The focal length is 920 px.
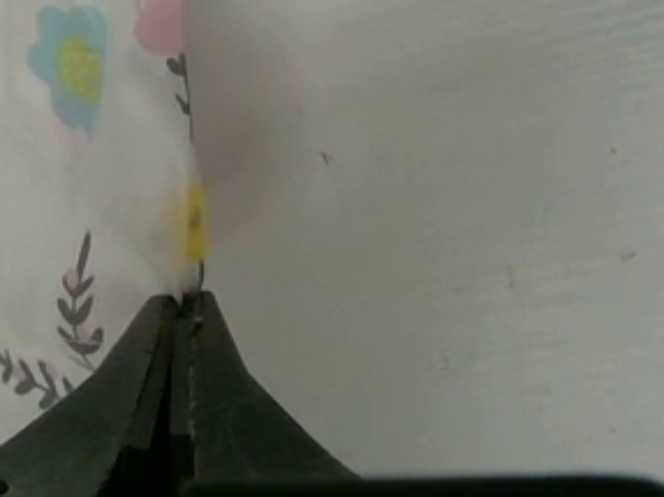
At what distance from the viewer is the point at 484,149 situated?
0.186 meters

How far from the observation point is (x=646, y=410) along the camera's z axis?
0.204m

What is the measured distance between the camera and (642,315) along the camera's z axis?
19.5cm

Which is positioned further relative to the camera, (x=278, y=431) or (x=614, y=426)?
(x=614, y=426)

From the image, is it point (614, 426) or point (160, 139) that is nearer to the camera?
point (160, 139)

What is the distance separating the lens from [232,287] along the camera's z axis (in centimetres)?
20.6

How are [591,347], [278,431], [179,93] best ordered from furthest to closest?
[591,347] → [179,93] → [278,431]

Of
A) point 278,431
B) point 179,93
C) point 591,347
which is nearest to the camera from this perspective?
point 278,431

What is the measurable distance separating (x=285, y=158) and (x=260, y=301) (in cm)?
3.5

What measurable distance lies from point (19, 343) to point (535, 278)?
12.0 centimetres

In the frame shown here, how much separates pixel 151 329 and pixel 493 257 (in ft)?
0.302

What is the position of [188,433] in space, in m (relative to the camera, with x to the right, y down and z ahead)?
(-0.014, 0.018, 0.089)

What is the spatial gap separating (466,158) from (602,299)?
4.1 centimetres

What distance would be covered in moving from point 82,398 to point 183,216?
85 mm

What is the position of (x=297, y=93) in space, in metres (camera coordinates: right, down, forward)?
(-0.007, -0.032, 0.186)

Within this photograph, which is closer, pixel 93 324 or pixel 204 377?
pixel 204 377

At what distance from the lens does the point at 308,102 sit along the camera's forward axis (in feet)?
0.614

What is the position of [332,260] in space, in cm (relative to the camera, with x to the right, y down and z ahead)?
(0.0, 0.2, 20.0)

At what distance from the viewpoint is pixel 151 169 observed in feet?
0.599

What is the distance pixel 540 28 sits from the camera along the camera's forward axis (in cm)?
17.5

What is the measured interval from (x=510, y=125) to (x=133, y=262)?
0.080 meters

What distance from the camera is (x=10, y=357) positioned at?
219mm

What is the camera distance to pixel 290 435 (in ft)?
0.295
